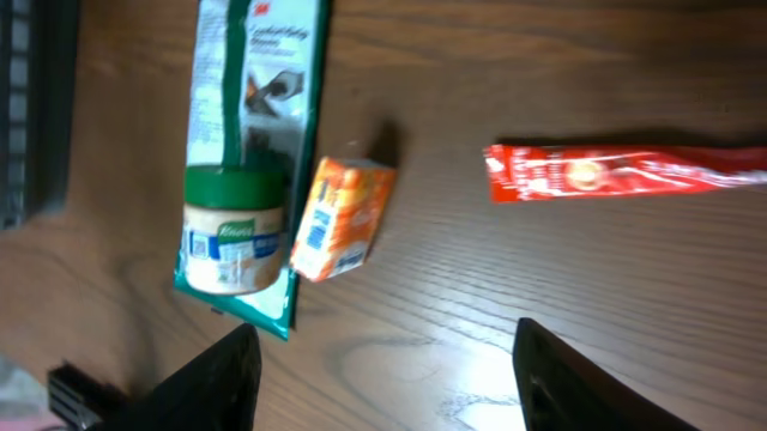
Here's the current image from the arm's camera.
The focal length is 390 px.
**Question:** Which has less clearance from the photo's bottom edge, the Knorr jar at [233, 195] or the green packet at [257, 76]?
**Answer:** the Knorr jar

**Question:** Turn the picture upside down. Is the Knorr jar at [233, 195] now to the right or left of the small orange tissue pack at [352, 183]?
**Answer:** right

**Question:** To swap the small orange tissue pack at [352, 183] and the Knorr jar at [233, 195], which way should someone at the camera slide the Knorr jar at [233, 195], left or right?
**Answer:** right

